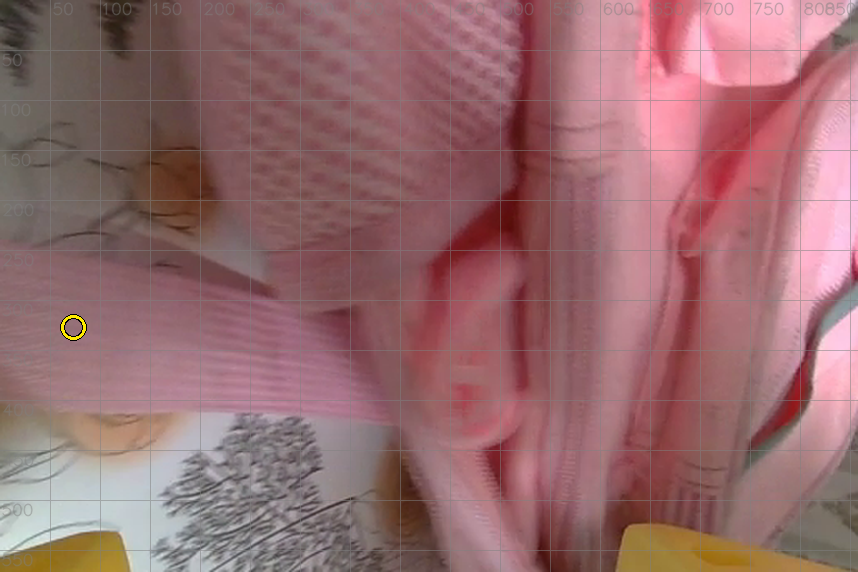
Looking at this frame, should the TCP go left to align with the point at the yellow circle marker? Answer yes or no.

yes

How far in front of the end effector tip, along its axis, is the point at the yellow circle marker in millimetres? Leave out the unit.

32

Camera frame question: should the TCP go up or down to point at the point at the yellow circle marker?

up

